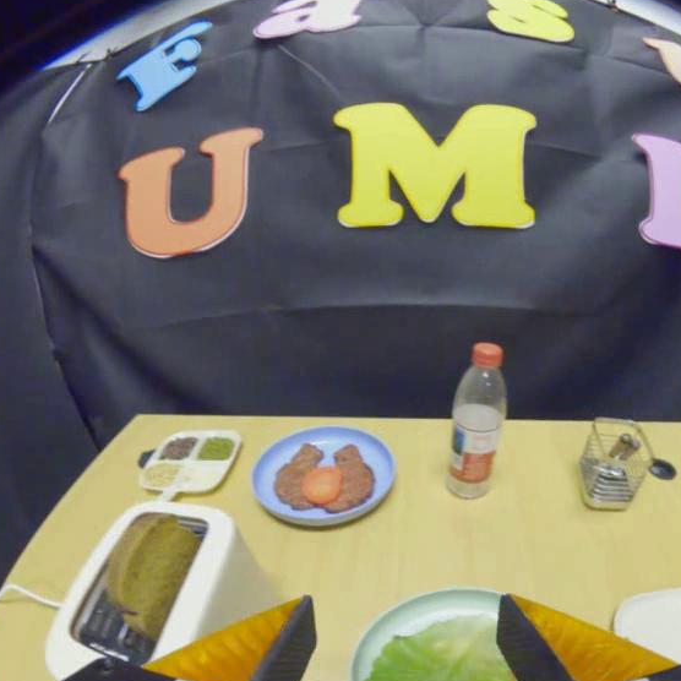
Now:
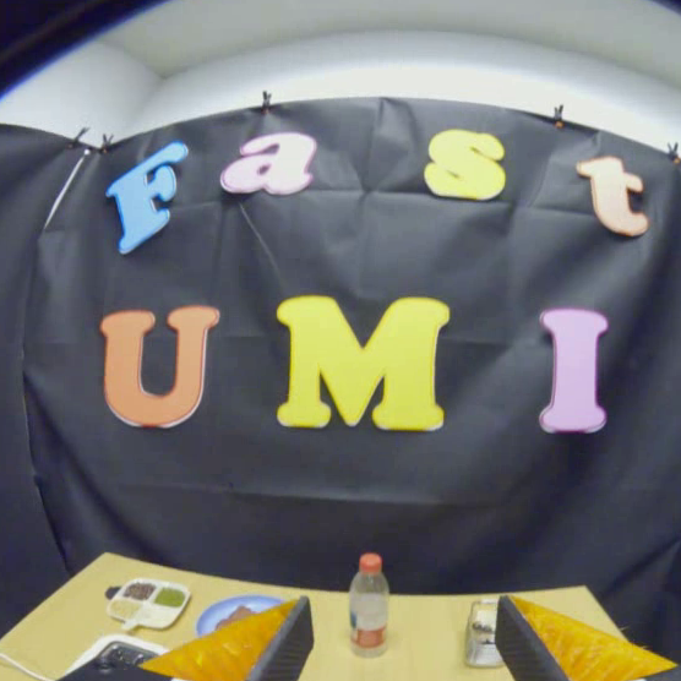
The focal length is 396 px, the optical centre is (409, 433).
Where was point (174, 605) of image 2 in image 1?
[222, 458]
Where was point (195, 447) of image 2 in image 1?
[238, 268]
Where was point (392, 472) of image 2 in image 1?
[477, 273]
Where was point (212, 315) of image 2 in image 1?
[254, 134]
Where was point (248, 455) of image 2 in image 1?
[302, 267]
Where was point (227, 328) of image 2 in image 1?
[272, 143]
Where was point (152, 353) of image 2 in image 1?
[182, 182]
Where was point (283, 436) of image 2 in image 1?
[345, 242]
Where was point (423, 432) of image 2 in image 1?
[512, 231]
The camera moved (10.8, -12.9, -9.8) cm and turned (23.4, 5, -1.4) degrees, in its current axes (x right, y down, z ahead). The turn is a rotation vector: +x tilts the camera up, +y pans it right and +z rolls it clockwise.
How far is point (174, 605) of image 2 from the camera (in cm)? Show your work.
Match in image 1: (222, 458)
Lens distortion: too large to triangulate
Depth ≈ 58.7 cm
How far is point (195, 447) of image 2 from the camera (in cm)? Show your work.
Match in image 1: (238, 268)
Lens distortion: too large to triangulate
Depth ≈ 80.2 cm
